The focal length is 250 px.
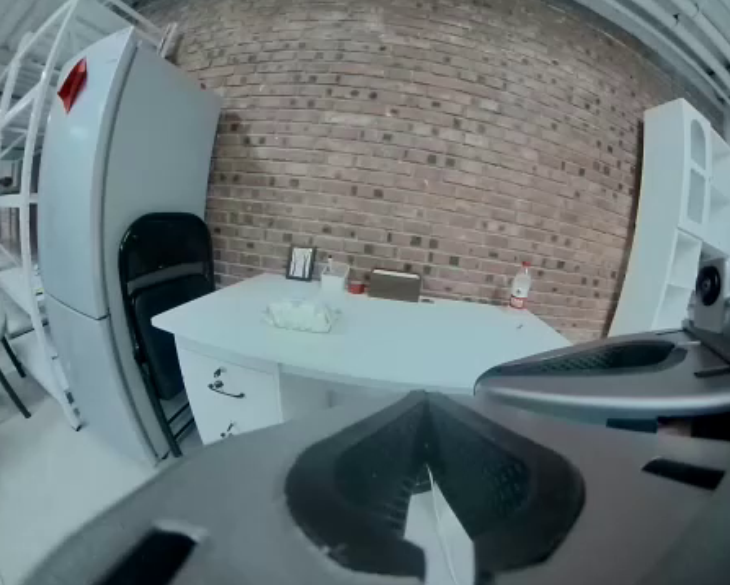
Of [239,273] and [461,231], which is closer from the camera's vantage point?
[461,231]

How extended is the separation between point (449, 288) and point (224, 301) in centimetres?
85.3

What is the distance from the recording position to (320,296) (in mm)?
901

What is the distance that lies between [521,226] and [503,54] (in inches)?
32.70

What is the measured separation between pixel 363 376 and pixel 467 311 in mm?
587

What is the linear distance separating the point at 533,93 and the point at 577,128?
0.281 m

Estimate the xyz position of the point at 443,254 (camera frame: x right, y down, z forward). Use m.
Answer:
(0.328, -0.163, 0.995)

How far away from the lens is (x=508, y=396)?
0.268 ft

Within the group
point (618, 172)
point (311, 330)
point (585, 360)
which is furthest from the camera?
point (618, 172)

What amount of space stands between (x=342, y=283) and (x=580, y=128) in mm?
1336

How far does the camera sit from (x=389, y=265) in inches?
40.95

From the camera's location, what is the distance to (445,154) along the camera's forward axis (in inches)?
34.70

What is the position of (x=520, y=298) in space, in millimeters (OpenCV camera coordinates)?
(600, 31, 838)

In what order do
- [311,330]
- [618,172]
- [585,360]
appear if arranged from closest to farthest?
[585,360], [311,330], [618,172]

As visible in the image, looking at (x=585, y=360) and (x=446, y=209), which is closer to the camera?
(x=585, y=360)

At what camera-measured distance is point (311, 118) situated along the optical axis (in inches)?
36.05

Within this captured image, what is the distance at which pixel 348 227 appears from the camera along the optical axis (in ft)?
3.347

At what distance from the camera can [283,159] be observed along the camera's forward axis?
0.978 m

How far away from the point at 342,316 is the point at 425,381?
1.163ft

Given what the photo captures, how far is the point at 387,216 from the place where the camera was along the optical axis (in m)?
0.985

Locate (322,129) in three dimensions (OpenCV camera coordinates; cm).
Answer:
(-20.4, -66.9, 92.3)

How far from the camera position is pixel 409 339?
643 mm

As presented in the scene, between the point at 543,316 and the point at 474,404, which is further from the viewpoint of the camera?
the point at 543,316
